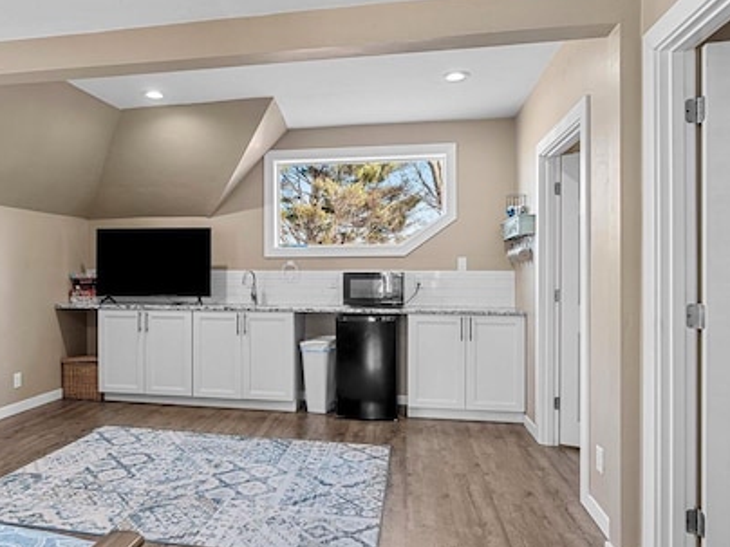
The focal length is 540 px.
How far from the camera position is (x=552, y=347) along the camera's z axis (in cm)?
389

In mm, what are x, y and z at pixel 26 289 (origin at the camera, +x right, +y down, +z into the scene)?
(-2972, 142, 4445)

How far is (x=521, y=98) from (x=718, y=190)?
8.11 feet

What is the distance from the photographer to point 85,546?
3.73 ft

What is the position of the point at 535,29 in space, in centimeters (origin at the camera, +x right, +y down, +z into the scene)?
(71, -103, 239)

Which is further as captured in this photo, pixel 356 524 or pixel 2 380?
pixel 2 380

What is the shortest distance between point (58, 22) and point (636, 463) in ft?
10.5

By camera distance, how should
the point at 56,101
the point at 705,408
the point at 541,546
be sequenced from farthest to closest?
the point at 56,101
the point at 541,546
the point at 705,408

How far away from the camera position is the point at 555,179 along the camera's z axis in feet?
12.6

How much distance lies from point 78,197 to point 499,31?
4073mm

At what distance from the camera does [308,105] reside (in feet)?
14.2

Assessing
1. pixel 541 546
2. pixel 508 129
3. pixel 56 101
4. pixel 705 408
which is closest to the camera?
pixel 705 408

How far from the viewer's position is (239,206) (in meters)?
5.12

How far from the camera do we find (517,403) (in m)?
4.35

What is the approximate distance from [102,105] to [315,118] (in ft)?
5.72

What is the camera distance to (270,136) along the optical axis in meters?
4.70

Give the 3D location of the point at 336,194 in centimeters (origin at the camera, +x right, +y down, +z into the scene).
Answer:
(-28, -75, 513)

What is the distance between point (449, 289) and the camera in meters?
4.92

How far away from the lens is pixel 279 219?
5147 mm

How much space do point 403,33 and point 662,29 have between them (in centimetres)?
98

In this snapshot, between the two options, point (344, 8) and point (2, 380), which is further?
point (2, 380)

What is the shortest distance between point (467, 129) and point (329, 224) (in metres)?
1.49

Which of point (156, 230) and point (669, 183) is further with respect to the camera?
point (156, 230)
